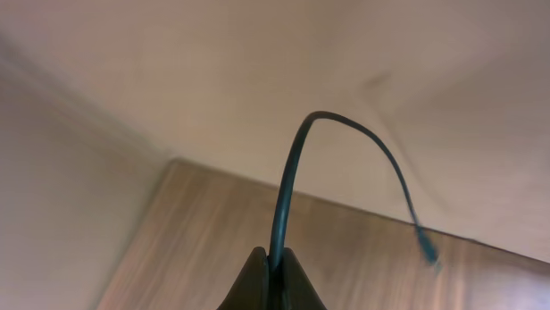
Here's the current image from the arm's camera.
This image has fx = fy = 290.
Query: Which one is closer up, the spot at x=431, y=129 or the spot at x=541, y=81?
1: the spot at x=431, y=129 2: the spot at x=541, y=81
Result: 2
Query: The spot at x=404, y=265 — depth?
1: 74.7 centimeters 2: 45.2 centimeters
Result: 2
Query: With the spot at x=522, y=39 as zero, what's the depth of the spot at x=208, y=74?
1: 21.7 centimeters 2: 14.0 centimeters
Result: 2
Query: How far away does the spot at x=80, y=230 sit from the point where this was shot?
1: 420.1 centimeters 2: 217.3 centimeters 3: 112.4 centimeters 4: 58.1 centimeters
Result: 4
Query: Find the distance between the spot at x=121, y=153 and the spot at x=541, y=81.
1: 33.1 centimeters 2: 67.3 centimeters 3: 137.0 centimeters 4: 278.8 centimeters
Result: 2
